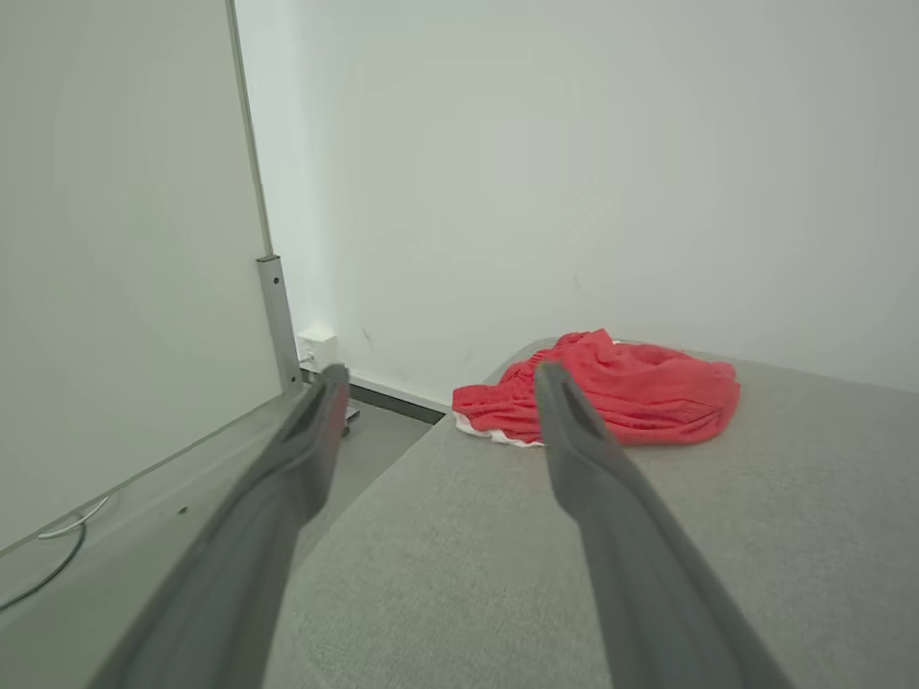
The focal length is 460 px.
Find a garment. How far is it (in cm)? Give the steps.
Position in the image: (617, 391)
Edges: (461, 387), (739, 387)
Apparent size = 739 − 461 = 278 px
Physical size ≈ 23.8 cm
Depth = focal length × physical size / apparent size = 460 × 23.8 / 278 = 39.4 cm
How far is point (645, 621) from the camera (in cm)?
6.1
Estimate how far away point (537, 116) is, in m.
0.691
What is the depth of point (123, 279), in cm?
70.8
